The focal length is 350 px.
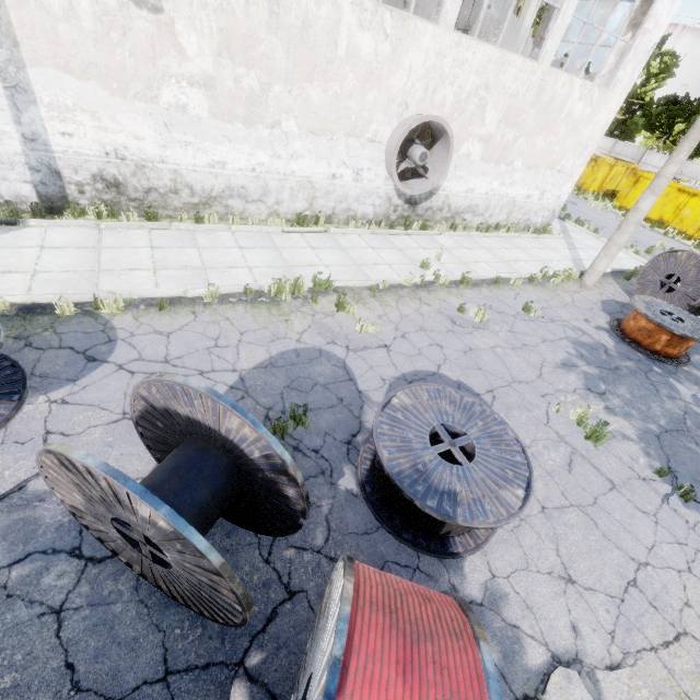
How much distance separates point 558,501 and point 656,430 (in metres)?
3.58

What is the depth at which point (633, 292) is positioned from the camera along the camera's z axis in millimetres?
12875

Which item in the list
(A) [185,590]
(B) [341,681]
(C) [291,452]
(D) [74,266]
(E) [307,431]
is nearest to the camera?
(B) [341,681]

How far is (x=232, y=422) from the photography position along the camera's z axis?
9.32 feet

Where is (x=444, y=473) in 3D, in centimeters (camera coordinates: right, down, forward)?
(111, 145, 412)

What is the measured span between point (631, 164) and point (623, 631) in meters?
35.3

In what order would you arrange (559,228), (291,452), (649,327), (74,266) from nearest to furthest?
(291,452), (74,266), (649,327), (559,228)

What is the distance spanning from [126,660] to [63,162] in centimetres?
950

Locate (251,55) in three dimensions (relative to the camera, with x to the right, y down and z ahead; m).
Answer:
(-2.26, -6.72, 7.98)

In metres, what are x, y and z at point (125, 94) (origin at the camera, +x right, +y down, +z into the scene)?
(-4.83, -5.49, 7.53)

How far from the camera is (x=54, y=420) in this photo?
451 cm

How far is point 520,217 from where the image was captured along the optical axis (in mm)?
15281

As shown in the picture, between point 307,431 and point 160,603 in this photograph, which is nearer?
point 160,603

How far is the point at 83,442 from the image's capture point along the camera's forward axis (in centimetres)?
438

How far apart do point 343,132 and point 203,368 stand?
315 inches

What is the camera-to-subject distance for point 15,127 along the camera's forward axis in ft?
23.5

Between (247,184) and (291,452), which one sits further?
(247,184)

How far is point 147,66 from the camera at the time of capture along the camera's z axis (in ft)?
24.2

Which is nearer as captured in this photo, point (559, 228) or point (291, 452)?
point (291, 452)

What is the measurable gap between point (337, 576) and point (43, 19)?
10267mm

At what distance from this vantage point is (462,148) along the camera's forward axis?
466 inches

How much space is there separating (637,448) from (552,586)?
3.74 metres

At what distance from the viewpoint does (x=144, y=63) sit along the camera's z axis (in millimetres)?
7352
